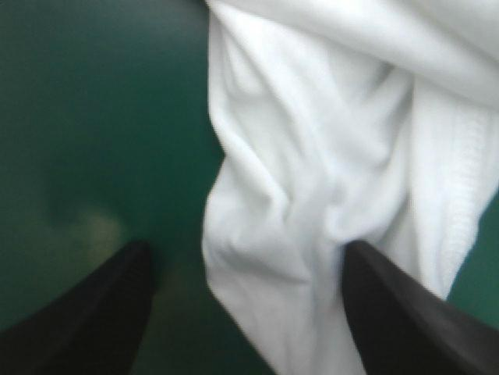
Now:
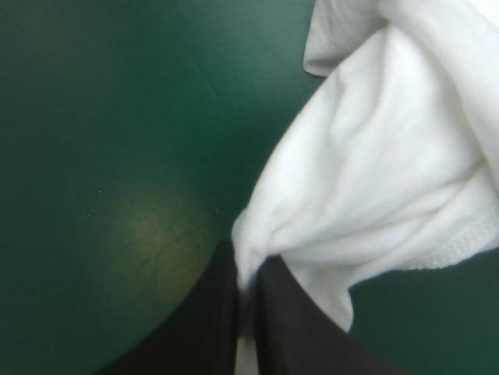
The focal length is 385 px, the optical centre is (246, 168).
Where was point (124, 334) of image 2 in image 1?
out of view
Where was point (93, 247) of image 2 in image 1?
out of view
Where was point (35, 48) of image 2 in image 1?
out of view
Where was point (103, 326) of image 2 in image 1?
out of view
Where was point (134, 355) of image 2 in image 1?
on the gripper
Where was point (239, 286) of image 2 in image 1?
on the gripper
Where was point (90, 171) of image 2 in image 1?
out of view
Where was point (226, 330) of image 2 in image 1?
on the gripper
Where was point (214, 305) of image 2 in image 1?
on the gripper
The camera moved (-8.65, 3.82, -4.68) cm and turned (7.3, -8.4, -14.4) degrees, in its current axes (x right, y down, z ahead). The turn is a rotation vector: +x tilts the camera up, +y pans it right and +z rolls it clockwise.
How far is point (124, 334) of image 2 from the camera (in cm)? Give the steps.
Same point in image 1: out of view, so can't triangulate
Depth by eye ≈ 19.6 cm
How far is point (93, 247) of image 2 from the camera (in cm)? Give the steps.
Same point in image 1: out of view, so can't triangulate
Depth by eye ≈ 19.1 cm
